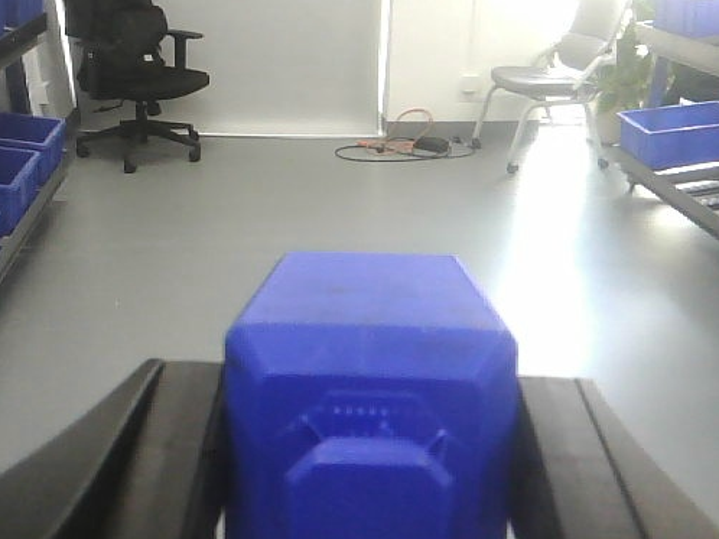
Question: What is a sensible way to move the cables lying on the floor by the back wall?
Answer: Gather them into loose coils and lift them gently, without yanking on them or bending them sharply.

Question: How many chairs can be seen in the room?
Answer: There are two chairs in view.

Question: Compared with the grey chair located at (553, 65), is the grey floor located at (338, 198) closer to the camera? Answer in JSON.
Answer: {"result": true}

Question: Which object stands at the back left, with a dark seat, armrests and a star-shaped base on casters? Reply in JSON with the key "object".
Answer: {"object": "office chair"}

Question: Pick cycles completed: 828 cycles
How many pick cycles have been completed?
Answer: 828 cycles

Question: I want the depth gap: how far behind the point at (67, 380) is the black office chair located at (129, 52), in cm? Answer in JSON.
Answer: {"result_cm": 146}

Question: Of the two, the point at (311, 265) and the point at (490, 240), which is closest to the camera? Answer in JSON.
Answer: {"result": "point at (311, 265)"}

